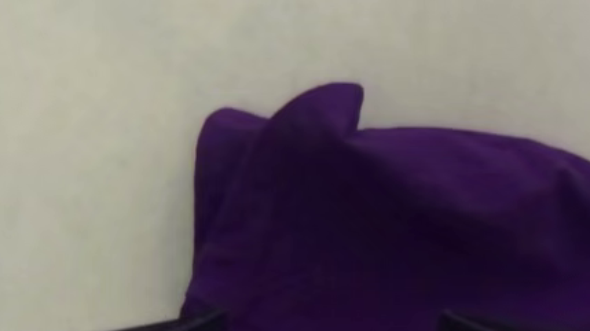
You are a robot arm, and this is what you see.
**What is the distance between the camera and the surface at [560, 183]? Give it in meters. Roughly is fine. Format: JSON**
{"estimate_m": 0.18}

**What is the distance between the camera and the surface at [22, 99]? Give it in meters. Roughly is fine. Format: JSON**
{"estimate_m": 0.19}

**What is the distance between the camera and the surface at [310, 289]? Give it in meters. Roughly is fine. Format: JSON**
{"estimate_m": 0.16}

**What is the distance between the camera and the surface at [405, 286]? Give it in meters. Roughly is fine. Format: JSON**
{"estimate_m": 0.17}

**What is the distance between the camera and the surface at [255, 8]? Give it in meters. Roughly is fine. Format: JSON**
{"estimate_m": 0.22}

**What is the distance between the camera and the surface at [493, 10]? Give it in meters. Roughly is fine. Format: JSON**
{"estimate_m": 0.24}

